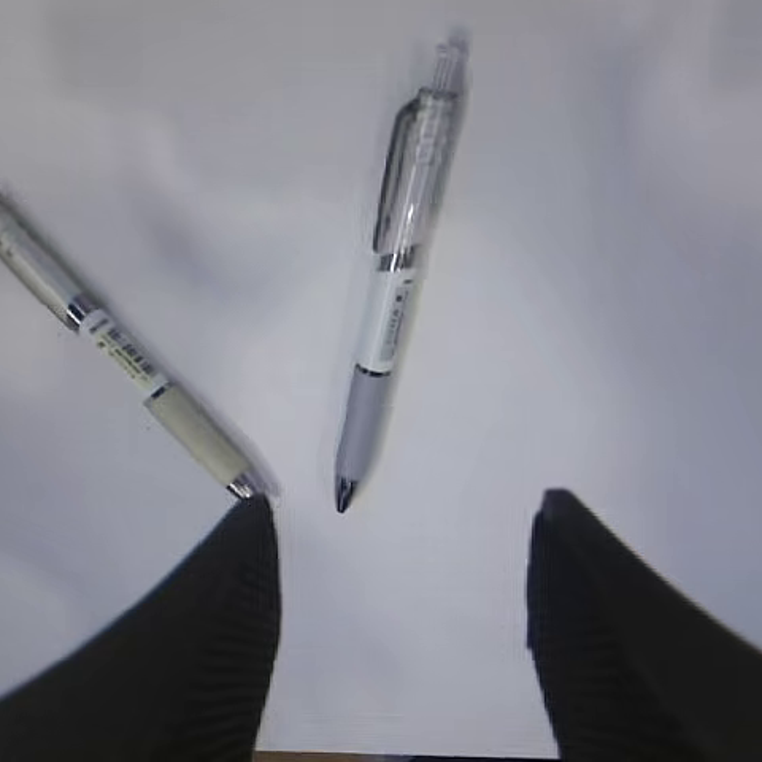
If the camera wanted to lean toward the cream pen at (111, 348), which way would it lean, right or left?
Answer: left
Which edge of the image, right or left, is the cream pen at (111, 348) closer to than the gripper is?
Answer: left
